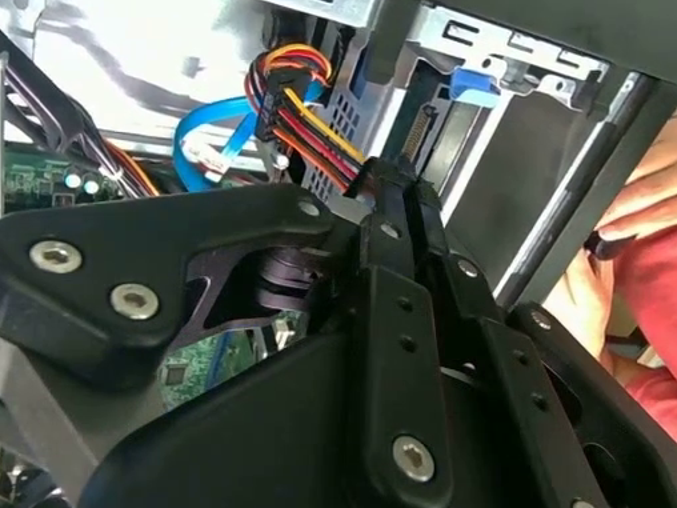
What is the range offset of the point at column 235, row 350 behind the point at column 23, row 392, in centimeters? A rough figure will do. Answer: 32 centimetres
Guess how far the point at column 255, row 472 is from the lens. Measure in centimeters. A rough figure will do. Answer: 6 centimetres
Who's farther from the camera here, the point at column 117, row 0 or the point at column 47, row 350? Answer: the point at column 117, row 0
